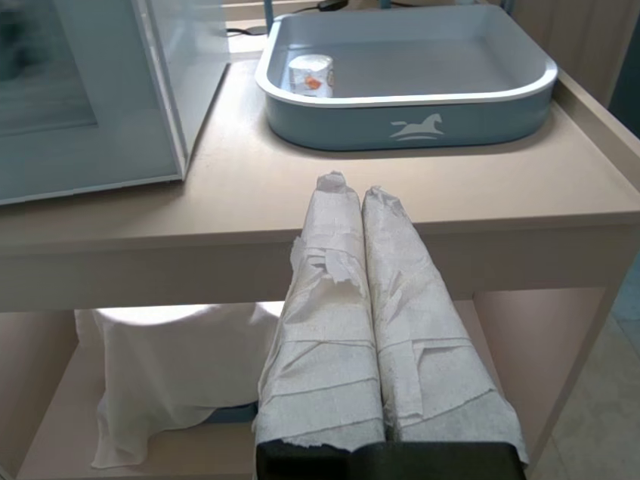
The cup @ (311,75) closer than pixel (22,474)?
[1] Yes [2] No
1

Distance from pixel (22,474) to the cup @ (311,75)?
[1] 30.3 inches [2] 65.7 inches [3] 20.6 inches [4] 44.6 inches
1

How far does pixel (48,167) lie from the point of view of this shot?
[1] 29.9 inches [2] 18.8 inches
2

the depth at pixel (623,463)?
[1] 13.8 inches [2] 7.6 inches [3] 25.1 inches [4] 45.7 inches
4

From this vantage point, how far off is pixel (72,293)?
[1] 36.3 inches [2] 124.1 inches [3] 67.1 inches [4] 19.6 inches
4

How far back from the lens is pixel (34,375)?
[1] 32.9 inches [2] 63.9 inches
1

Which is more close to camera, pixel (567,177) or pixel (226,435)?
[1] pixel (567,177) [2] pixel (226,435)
1

